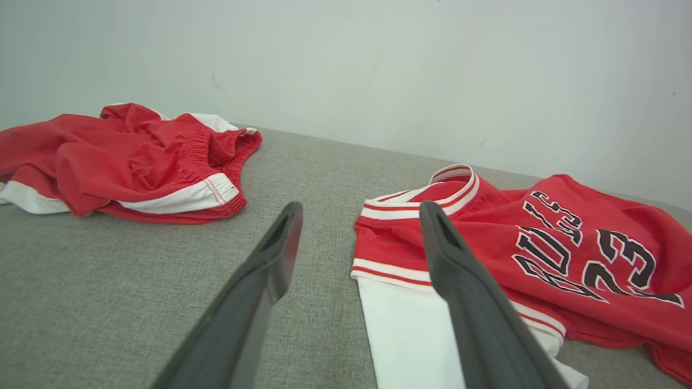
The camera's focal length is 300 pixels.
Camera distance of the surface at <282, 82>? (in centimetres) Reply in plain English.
Looks like 56.7 cm.

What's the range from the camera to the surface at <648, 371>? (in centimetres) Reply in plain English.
Roughly 18.0 cm from the viewpoint.

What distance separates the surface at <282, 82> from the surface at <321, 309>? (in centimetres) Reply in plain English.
Roughly 49.0 cm in a straight line.

